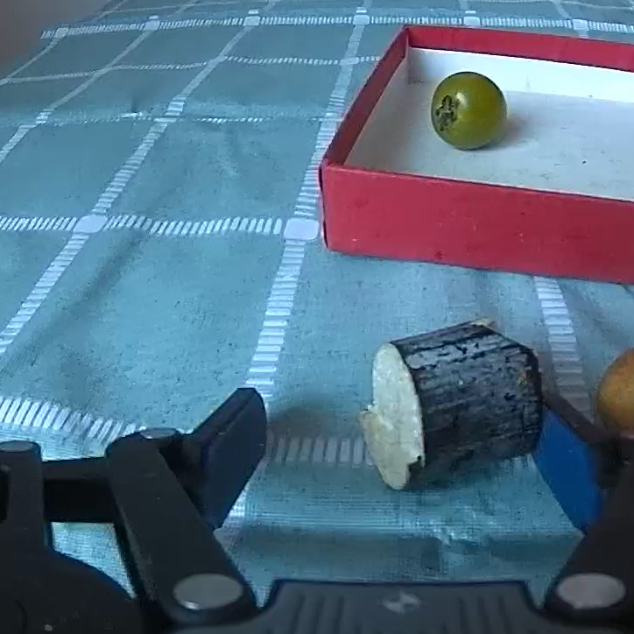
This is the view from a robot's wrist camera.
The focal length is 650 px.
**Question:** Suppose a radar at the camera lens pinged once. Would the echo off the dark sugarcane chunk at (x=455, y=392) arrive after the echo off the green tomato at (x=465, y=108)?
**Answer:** No

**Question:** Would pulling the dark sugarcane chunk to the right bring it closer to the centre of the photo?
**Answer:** No

